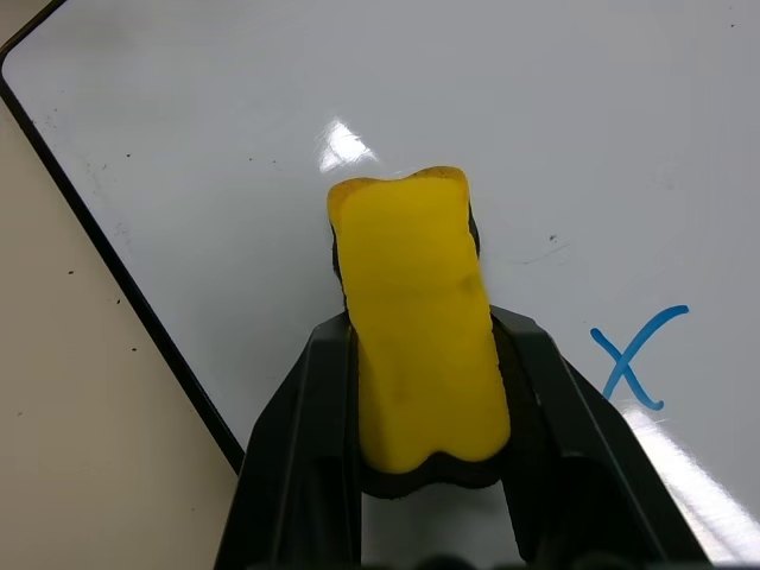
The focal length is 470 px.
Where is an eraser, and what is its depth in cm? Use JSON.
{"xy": [417, 298], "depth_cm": 8.7}
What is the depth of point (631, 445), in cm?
6.4
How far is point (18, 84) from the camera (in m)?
0.18
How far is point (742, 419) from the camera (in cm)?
11.1
